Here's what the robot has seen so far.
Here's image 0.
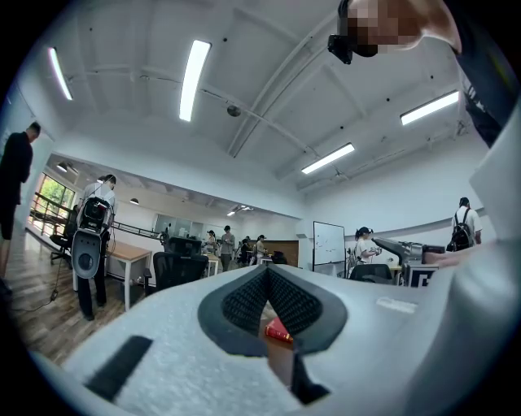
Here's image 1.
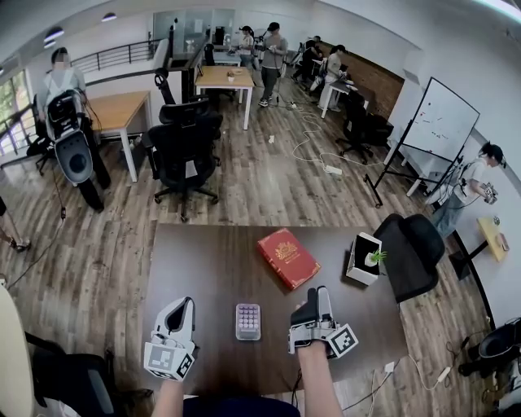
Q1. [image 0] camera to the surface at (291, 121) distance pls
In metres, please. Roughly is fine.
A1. 2.1

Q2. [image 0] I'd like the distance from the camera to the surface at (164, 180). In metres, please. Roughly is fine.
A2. 2.2

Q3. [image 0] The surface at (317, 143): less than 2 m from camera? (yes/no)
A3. No

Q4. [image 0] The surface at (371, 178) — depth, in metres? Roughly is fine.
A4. 2.5

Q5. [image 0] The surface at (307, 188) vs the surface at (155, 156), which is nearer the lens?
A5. surface at (155, 156)

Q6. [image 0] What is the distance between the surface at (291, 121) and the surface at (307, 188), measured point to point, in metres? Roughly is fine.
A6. 2.3

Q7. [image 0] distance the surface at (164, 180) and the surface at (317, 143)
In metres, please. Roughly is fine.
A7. 3.5

